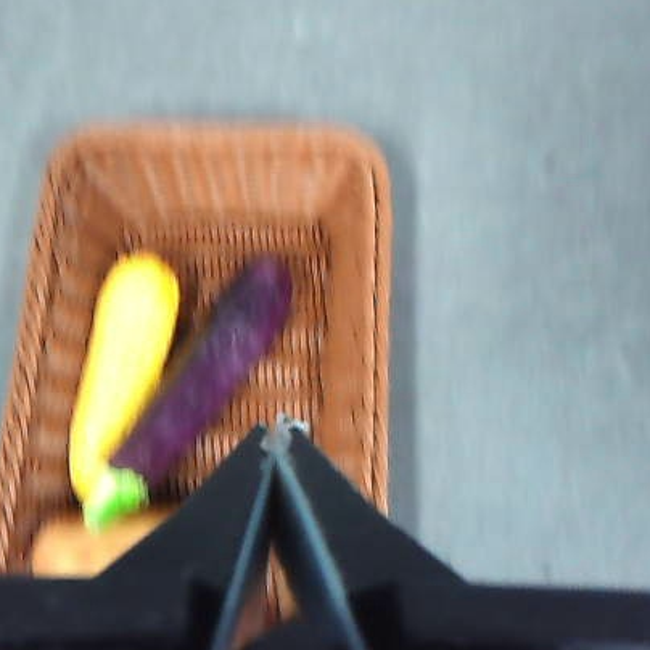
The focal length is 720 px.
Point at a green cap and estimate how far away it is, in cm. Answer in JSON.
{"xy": [118, 491], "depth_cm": 35.4}
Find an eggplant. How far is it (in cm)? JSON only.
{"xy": [250, 314], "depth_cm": 39.0}
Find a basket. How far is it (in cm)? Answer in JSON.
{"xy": [211, 197], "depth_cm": 44.3}
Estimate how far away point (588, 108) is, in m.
0.484
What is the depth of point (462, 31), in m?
0.504
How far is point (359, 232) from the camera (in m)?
0.411
